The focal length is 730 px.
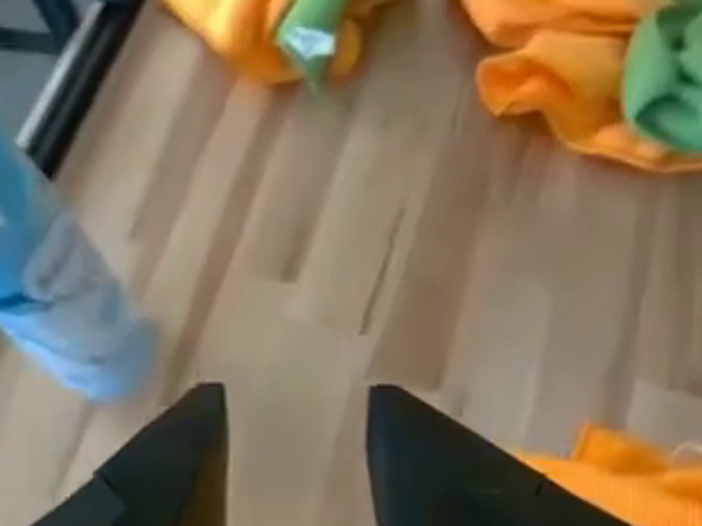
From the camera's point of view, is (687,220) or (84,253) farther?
(687,220)

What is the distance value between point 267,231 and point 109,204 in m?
0.108

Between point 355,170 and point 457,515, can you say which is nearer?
point 457,515

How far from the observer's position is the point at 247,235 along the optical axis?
43.8 cm

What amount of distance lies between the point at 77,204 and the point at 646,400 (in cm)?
34.6

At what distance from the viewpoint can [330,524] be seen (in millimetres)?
355

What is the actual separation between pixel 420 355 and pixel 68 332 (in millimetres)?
181

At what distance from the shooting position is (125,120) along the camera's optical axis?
0.490 m

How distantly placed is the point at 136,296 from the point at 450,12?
0.924 feet

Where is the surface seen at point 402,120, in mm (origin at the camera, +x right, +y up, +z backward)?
(30, 88, -469)

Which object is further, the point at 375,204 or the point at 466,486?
the point at 375,204

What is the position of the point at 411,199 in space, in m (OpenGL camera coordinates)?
(0.034, 0.037, -0.441)

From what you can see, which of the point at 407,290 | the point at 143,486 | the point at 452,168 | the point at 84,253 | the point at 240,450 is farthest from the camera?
the point at 452,168

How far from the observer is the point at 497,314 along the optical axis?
1.321ft

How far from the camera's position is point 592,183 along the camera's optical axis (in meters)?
0.437

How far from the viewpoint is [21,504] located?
36.5cm

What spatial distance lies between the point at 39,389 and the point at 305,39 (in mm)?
261

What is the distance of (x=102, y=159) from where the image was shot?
475 mm

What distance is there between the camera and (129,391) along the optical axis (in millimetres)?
392

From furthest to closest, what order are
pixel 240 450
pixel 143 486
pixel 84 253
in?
pixel 240 450
pixel 84 253
pixel 143 486

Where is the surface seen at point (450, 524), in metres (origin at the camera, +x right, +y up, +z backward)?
(0.010, -0.027, -0.076)

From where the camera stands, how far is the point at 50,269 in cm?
28.4

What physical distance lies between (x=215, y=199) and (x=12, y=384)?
0.543 feet
